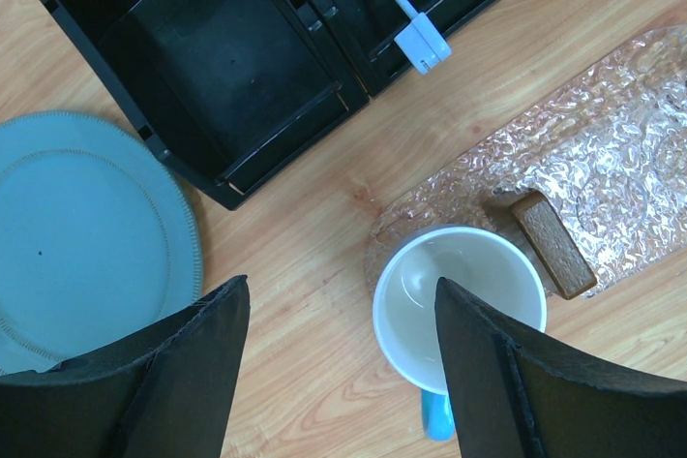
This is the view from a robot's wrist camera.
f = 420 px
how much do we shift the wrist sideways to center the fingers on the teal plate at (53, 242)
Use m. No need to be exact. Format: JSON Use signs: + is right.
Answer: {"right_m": -0.23}
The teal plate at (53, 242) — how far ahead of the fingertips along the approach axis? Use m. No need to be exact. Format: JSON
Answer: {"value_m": 0.12}
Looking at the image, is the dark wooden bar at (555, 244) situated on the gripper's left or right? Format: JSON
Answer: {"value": "right"}
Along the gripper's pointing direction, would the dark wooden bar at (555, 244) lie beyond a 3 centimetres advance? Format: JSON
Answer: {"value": true}
